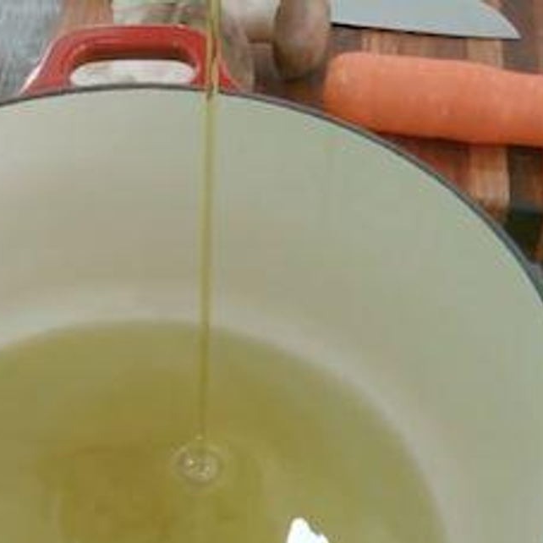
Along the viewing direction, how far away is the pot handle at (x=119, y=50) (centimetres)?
85.9 cm
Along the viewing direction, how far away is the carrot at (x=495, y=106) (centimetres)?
100.6 cm
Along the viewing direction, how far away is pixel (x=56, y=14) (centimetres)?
110.8 cm
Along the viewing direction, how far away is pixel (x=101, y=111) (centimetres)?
83.5 cm
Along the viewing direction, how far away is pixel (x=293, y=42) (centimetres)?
101.8 cm
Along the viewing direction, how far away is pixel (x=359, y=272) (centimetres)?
89.5 cm
